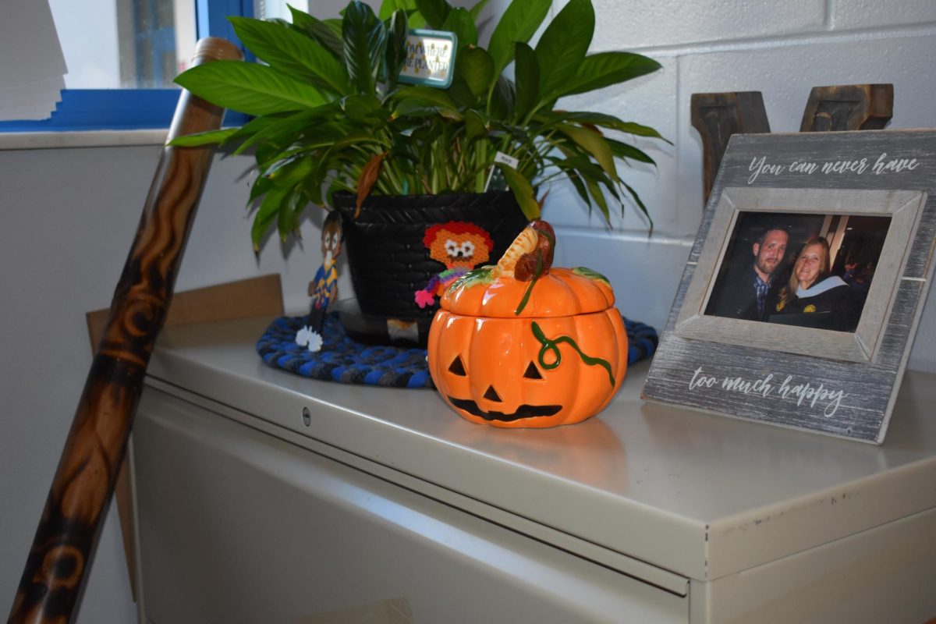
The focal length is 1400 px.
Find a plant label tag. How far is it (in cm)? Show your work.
Position in the image: (430, 58)
Edge pixels: (422, 84), (437, 30)
Size in pixels = √((437 - 422)² + (84 - 30)²) = 56 px
True size ≈ 5.1 cm
Distance from the camera = focal length × true size / size in pixels = 1400 × 5.1 / 56 = 127.5 cm
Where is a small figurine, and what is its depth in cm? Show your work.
Position in the image: (323, 284)
Edge pixels: (309, 350), (337, 214)
Size in pixels = √((337 - 309)² + (350 - 214)²) = 139 px
True size ≈ 13.7 cm
Distance from the camera = focal length × true size / size in pixels = 1400 × 13.7 / 139 = 138.0 cm
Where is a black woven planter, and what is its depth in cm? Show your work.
Position in the image: (403, 247)
Edge pixels: (351, 270), (515, 200)
Size in pixels = √((515 - 351)² + (270 - 200)²) = 178 px
True size ≈ 17.0 cm
Distance from the camera = focal length × true size / size in pixels = 1400 × 17.0 / 178 = 133.7 cm
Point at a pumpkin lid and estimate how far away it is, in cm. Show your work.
Position in the image: (529, 282)
Edge pixels: (443, 294), (608, 281)
Size in pixels = √((608 - 443)² + (294 - 281)²) = 166 px
True size ≈ 13.0 cm
Distance from the camera = focal length × true size / size in pixels = 1400 × 13.0 / 166 = 109.6 cm
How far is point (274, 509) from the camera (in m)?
1.268
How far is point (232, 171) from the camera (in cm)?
163.5
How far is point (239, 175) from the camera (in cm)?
164.0
